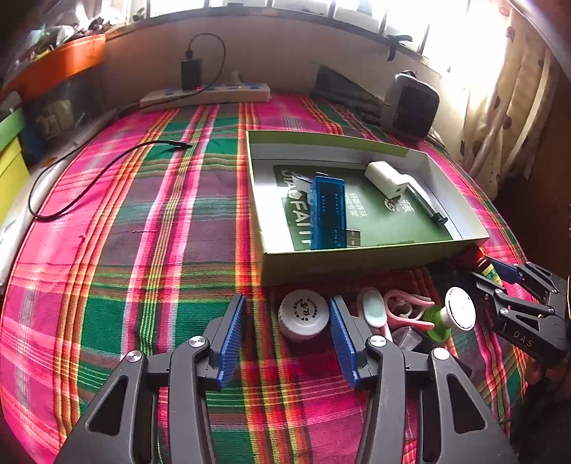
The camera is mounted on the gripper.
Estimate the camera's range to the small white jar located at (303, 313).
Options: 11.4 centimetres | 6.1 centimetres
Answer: 11.4 centimetres
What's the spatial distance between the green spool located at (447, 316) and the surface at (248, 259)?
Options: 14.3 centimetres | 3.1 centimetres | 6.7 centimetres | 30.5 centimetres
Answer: 14.3 centimetres
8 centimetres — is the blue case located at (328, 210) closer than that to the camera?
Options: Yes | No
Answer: No
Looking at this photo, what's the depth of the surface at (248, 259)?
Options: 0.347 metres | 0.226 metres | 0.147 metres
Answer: 0.147 metres
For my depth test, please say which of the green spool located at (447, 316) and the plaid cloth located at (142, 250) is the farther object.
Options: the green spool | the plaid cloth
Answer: the plaid cloth
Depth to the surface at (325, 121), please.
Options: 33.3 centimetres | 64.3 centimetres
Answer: 33.3 centimetres
